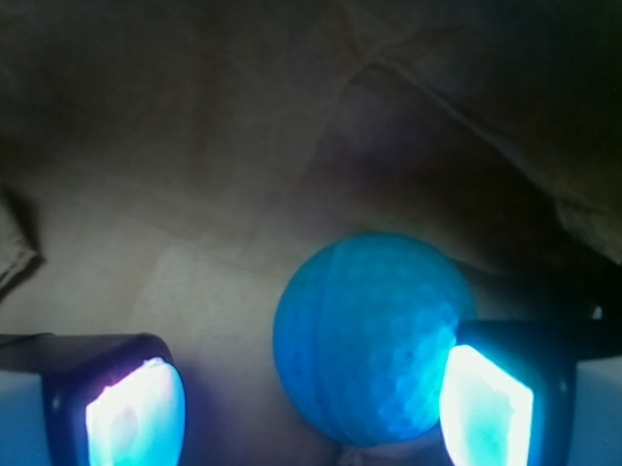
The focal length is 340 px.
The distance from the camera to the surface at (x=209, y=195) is 3 inches.
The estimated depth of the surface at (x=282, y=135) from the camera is 3 inches.
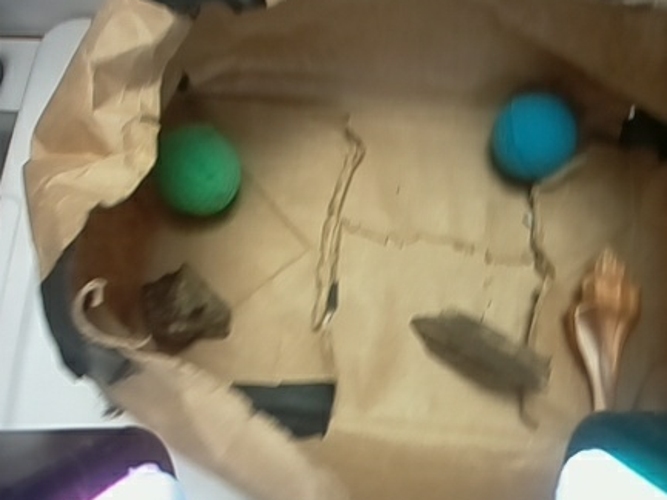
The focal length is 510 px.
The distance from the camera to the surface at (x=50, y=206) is 5 inches.
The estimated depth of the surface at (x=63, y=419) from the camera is 9 inches.
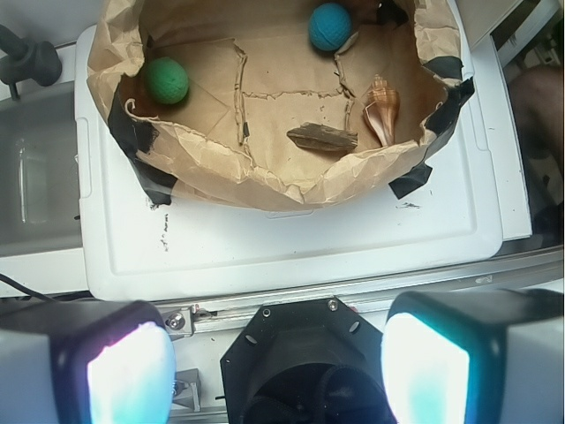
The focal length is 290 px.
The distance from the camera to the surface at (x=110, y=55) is 7 inches.
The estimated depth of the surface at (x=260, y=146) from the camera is 11 inches.
